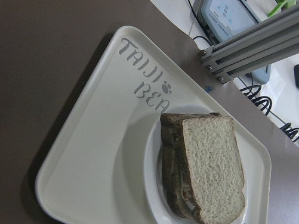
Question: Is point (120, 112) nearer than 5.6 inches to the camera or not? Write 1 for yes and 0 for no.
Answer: 0

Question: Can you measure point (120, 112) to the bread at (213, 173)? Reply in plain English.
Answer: About 5.5 inches.

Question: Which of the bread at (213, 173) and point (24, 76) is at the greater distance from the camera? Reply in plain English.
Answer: The bread at (213, 173) is more distant.

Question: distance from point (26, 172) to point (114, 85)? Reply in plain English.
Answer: Close to 5.9 inches.

